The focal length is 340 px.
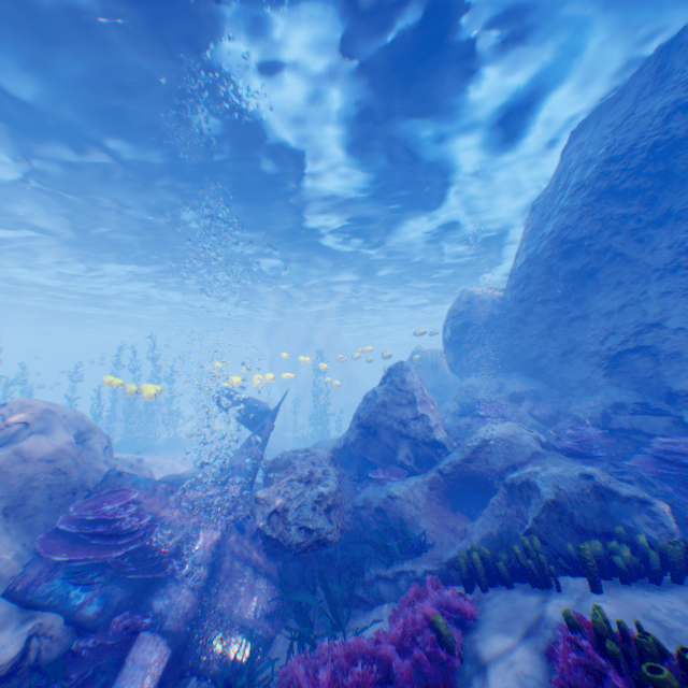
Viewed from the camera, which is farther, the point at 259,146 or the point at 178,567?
the point at 259,146

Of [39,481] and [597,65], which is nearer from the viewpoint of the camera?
[39,481]

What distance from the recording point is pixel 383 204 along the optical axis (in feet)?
52.5

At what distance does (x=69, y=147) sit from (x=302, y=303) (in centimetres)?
2371

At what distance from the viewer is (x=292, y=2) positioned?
755 cm

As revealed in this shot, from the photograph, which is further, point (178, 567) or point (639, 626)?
point (178, 567)

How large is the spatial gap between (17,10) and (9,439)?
9498 mm

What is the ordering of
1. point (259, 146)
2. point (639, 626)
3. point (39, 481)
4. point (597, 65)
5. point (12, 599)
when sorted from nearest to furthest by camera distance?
1. point (639, 626)
2. point (12, 599)
3. point (39, 481)
4. point (597, 65)
5. point (259, 146)

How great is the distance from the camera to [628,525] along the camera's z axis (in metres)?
5.82

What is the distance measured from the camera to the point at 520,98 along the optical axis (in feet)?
33.2

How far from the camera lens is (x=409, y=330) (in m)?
52.6

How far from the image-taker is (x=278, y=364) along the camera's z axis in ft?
158

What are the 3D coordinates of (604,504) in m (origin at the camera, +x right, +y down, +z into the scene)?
(4.66, 2.87, 6.14)

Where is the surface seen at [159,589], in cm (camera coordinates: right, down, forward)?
(-330, 440, 616)

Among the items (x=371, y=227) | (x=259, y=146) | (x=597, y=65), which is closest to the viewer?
(x=597, y=65)

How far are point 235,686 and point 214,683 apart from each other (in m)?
0.78

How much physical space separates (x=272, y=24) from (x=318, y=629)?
1314cm

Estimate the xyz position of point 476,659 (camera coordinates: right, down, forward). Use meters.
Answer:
(1.64, 3.89, 4.24)

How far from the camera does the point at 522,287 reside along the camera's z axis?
11.9 meters

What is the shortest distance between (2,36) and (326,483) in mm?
12961

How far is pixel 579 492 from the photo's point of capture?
6.20m

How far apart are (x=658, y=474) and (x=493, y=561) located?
4.02 metres

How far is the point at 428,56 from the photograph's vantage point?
881 centimetres
